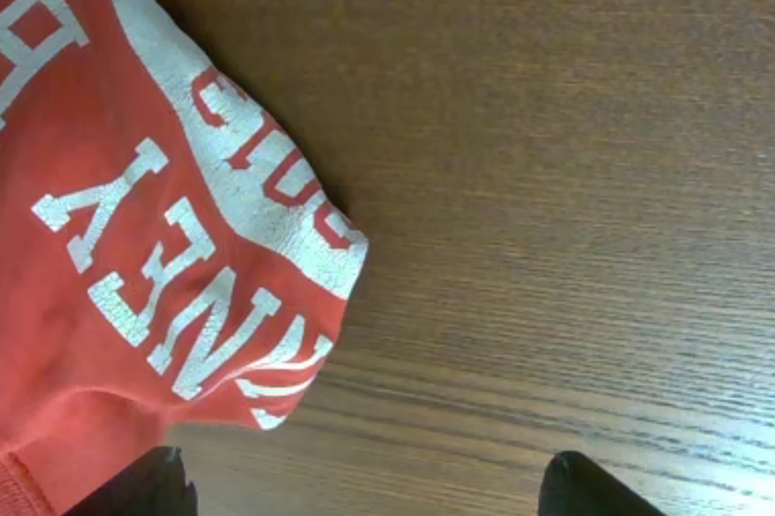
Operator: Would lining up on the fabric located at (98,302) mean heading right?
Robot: No.
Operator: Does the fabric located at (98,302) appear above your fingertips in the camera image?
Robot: Yes.
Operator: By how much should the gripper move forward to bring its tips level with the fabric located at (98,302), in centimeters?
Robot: 7.4 cm.
